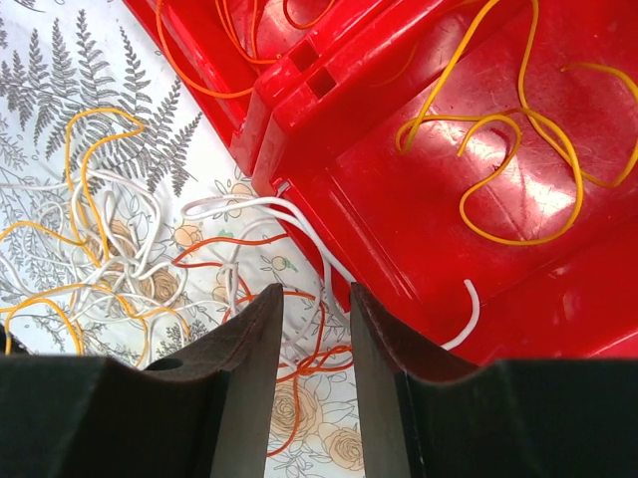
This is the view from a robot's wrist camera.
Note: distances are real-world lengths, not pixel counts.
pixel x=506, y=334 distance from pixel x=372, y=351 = 7.6 cm
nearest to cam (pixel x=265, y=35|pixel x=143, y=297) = Pixel x=265, y=35
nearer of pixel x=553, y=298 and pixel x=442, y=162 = Pixel x=553, y=298
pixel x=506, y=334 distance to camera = 14.5 cm
